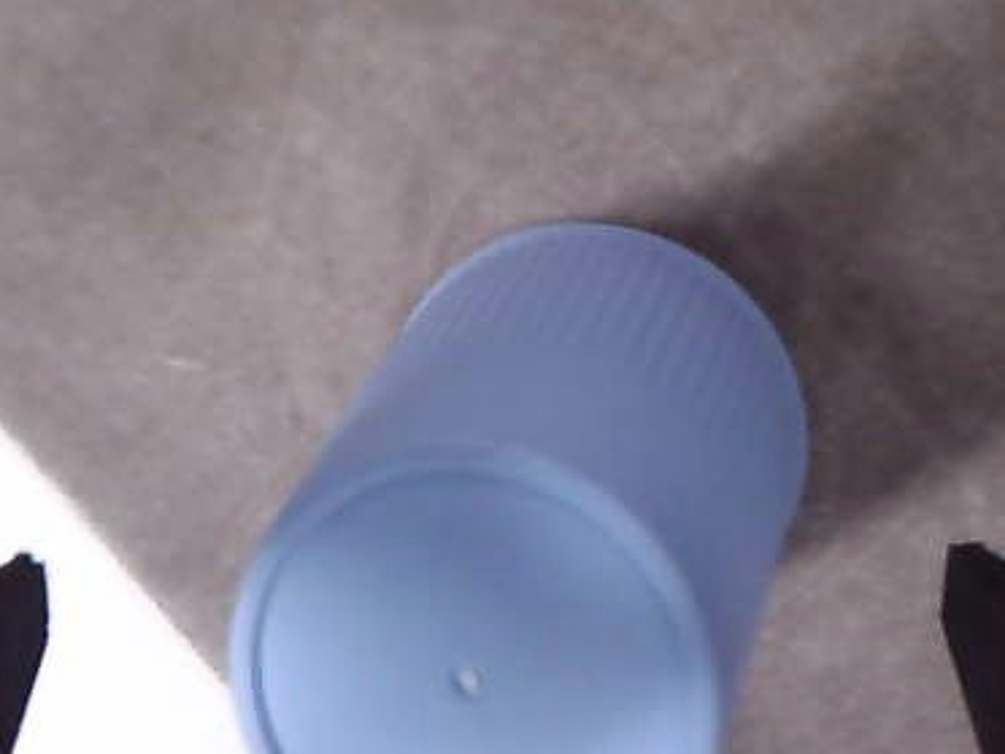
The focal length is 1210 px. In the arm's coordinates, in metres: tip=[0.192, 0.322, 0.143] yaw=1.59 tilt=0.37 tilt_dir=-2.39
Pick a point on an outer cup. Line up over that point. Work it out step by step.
Outer cup: pixel (506, 590)
Spot straight below the gripper: (514, 574)
Gap right in the image ≈ -0.001 m
Gap up in the image ≈ -0.002 m
Image right, in the arm's axes = (cos(yaw), sin(yaw)) = (cos(1.59), sin(1.59)) = (-0.019, 1.000)
Image up, in the arm's axes = (-sin(yaw), cos(yaw)) = (-1.000, -0.019)
Move = gap right × image right + gap up × image up = -0.001 × (-0.019, 1.000) + (-0.002) × (-1.000, -0.019) = (0.002, -0.001) m
Target = tip + move = (0.192, 0.322) + (0.002, -0.001) = (0.194, 0.321) m
Distance to move = √(0.002² + (-0.001)²) = 0.002 m
Lined up before moving (within 0.02 m)? 0.002 < 0.02, so yes
